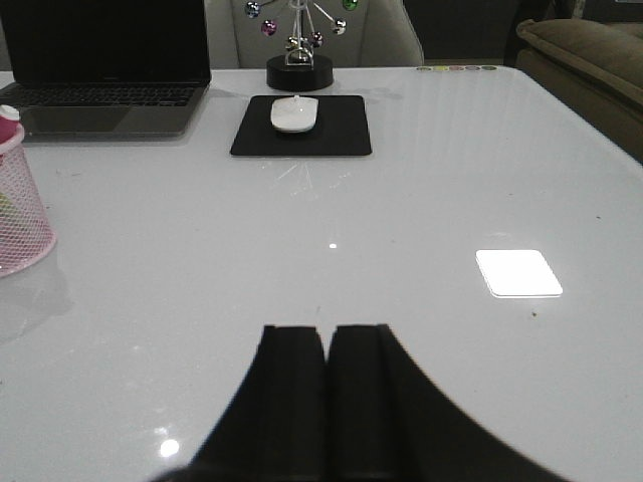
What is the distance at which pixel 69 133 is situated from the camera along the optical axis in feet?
1.966

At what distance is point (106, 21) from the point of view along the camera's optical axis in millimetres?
734

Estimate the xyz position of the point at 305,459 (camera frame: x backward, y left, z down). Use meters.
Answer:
(-0.075, 0.002, 0.035)

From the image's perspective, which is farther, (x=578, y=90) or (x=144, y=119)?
(x=578, y=90)

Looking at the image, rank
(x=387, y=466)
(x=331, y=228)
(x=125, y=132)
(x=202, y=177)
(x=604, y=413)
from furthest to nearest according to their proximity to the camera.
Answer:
(x=125, y=132) > (x=202, y=177) > (x=331, y=228) > (x=604, y=413) > (x=387, y=466)

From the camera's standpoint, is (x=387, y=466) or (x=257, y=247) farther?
(x=257, y=247)

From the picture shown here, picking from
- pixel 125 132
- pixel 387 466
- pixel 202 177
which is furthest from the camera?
pixel 125 132

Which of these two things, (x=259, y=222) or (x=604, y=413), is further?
(x=259, y=222)

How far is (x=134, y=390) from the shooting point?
29.5cm

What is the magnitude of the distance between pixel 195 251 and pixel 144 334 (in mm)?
95

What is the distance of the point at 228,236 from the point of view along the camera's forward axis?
429mm

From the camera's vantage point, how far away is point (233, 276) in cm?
38.3

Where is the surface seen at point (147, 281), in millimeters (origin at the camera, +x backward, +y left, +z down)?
(-379, 131, 40)

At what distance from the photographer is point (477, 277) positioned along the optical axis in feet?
1.251

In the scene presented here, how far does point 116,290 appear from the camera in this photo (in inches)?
14.57

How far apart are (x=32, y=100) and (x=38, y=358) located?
504 mm

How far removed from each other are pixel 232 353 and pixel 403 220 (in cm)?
20.5

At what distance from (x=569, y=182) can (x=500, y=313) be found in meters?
0.230

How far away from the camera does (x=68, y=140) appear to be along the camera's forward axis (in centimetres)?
60.1

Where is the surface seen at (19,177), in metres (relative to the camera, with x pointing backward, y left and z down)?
(-0.373, 0.223, -0.039)

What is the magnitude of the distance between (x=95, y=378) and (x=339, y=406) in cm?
26.2

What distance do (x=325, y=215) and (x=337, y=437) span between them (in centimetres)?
37.9

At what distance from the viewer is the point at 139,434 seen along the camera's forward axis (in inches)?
10.68
